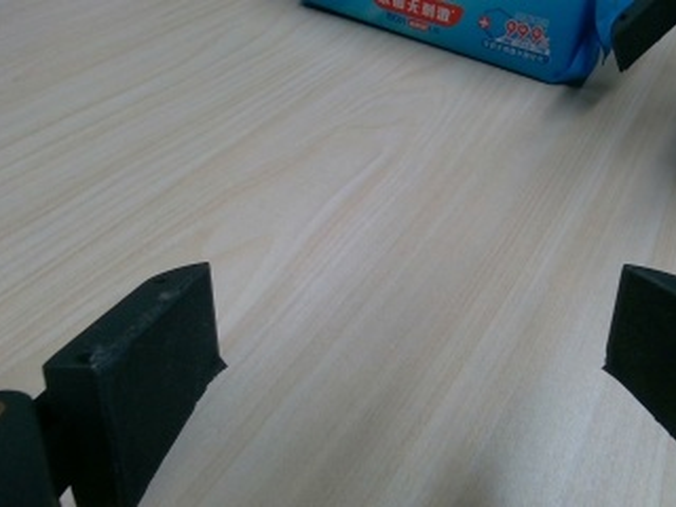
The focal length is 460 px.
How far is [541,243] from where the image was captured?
18.0 cm

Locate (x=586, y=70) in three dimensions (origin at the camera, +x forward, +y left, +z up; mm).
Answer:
(248, -140, 103)

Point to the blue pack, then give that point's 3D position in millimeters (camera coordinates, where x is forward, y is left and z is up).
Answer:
[474, 32], at (256, -78, 127)

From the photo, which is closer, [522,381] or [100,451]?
[100,451]

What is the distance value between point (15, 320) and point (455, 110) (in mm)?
212

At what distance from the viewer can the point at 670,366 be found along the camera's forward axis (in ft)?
0.253

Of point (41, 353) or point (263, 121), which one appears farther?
point (263, 121)

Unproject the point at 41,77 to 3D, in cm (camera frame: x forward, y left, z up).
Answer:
(25.7, 16.0, 9.6)

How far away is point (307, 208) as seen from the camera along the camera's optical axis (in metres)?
0.193

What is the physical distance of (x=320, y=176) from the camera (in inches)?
8.08

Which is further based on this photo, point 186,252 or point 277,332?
point 186,252

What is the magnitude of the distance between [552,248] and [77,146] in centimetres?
21.6

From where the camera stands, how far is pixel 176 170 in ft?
0.683

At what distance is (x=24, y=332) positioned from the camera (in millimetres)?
156

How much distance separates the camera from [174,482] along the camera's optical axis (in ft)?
0.415

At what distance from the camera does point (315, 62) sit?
0.883 ft
